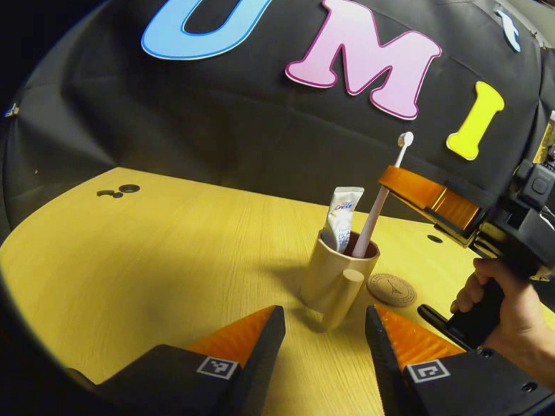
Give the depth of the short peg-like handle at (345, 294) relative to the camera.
0.176 m

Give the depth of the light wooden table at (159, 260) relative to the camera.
0.286 m

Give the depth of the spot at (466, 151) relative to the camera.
0.505 m

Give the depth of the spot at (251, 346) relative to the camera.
0.093 m

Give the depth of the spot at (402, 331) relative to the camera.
0.092 m

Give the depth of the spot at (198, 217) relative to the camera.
0.424 m

